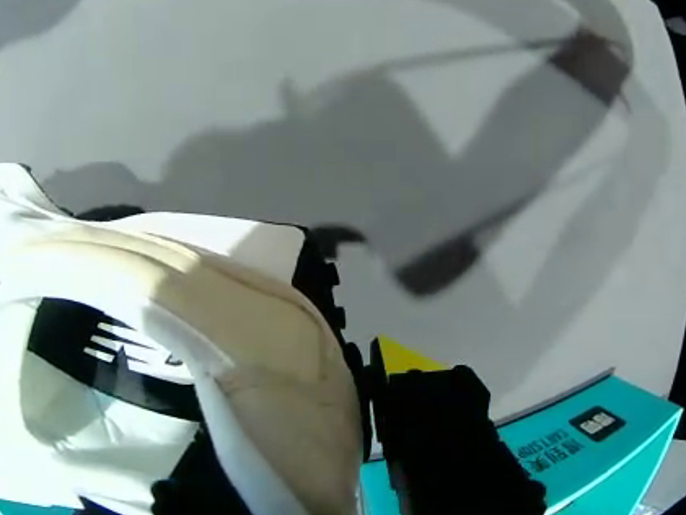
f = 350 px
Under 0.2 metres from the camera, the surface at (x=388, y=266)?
Nope.
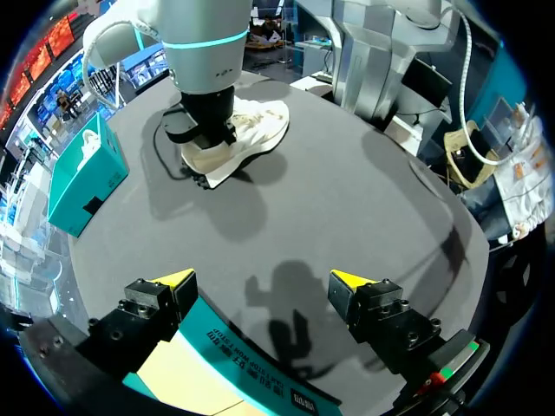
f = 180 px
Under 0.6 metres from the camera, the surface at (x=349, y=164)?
Yep.
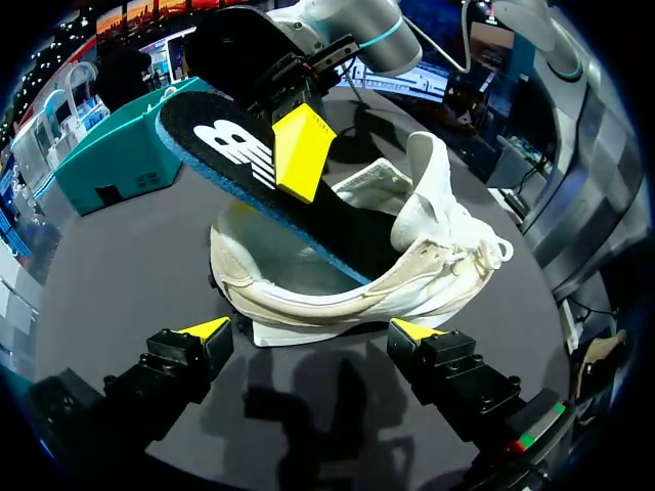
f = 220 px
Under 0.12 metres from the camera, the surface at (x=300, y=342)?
Nope.
